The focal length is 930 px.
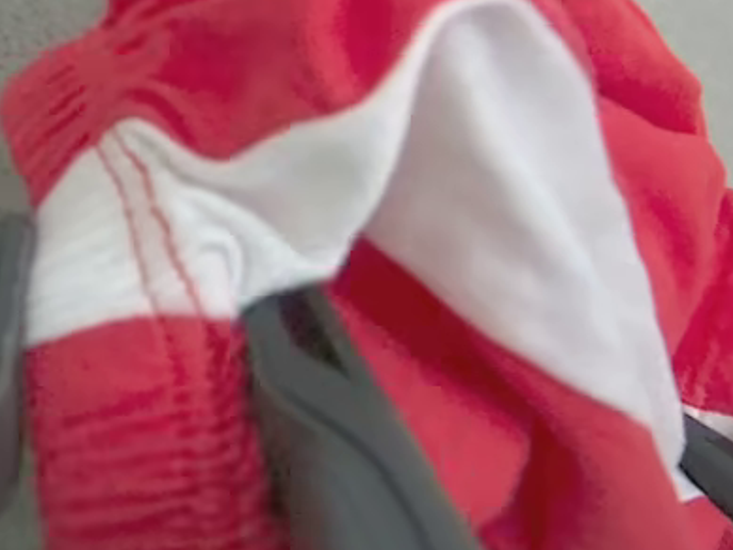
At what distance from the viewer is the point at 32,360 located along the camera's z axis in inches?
3.13

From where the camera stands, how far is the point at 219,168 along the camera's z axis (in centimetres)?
8.7

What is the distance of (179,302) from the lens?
80mm

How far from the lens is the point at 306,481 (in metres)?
0.073

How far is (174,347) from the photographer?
0.078m

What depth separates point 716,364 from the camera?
0.289 m

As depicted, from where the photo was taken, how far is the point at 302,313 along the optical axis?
0.086 m

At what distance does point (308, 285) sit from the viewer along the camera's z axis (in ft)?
0.287

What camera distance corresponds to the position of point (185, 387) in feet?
0.256
